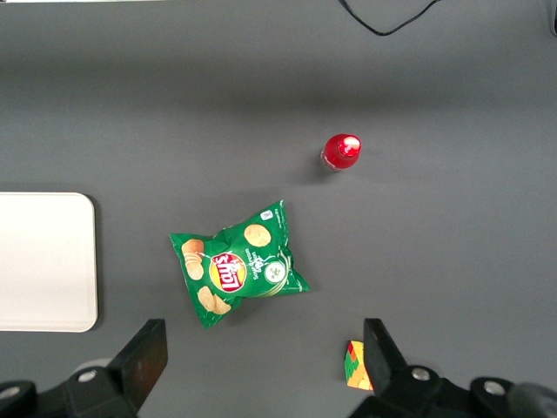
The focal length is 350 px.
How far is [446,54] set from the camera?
57.5cm

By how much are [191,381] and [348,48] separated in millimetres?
634

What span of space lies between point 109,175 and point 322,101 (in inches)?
15.08

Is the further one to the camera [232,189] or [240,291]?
[232,189]

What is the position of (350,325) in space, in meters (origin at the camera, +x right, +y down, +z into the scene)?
(0.115, 0.206, 0.600)

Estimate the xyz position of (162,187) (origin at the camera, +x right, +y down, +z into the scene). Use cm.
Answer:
(-20.8, -3.2, 59.1)

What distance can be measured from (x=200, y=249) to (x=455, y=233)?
1.395ft

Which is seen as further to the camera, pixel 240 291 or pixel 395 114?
pixel 395 114

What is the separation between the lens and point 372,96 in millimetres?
578

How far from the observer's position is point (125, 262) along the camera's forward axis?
1.968ft

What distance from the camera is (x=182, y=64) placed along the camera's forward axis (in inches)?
22.88

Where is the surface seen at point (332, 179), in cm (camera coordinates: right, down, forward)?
(8.3, -4.5, 58.6)

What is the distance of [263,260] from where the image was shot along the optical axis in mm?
520

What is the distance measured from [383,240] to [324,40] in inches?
13.77

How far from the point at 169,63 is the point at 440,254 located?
56.1 centimetres

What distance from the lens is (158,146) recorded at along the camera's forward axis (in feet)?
1.931

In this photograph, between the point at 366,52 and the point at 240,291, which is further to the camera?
the point at 366,52

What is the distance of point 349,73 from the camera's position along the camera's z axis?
1.893 ft

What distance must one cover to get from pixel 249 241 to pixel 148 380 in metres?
0.402

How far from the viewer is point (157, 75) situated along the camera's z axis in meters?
0.583

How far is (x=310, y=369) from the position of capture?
60.6 cm
